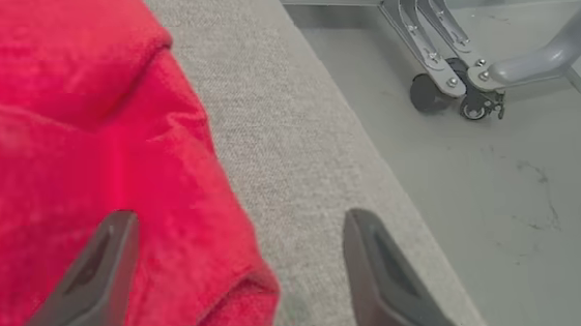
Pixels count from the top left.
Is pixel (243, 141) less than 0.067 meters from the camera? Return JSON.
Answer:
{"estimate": false}
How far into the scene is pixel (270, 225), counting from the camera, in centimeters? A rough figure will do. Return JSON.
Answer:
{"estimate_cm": 15}
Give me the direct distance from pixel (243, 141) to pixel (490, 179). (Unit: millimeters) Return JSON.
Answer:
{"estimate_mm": 696}
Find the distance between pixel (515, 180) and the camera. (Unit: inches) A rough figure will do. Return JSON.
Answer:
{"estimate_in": 32}
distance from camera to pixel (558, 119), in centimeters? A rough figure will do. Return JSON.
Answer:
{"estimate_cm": 94}
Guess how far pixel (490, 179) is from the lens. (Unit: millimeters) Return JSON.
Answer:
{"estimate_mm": 786}
